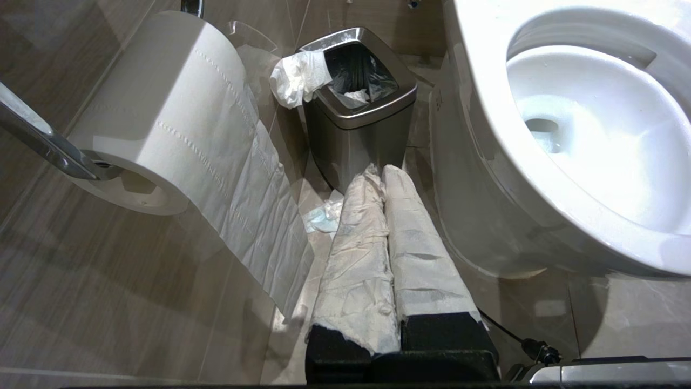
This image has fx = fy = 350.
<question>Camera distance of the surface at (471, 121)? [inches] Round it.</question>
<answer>20 in.</answer>
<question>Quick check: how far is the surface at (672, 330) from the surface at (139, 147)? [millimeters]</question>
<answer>953 mm.</answer>
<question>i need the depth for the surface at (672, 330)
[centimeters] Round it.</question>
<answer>68 cm.</answer>
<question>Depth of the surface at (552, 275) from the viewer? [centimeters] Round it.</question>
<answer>75 cm.</answer>
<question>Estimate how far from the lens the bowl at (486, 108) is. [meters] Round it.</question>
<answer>0.45 m.</answer>
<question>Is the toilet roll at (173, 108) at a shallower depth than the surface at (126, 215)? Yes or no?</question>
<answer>Yes.</answer>
